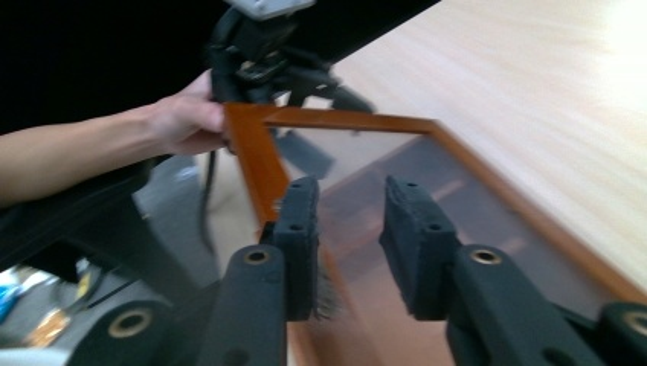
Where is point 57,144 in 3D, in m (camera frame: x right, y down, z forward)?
(-0.278, -0.040, 0.344)

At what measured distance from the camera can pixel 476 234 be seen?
0.220 m

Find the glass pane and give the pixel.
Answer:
[507,229]

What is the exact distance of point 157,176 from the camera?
71.77 inches

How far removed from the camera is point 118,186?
36.3cm

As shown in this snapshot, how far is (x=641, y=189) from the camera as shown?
0.266 metres

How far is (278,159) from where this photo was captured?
20.4 cm

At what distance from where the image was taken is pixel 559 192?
28.7 cm

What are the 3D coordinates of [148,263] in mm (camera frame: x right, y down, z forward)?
(-259, 120, 490)

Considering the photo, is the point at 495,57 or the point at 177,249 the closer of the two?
the point at 495,57

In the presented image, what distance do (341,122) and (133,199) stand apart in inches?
12.27

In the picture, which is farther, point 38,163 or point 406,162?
point 38,163

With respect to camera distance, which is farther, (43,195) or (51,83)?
(51,83)

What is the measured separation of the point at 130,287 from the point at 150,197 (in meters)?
0.482

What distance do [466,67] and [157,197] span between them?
1.663 meters

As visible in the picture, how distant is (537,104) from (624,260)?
17.8cm

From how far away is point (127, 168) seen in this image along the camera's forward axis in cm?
37.2

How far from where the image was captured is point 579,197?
0.279 m
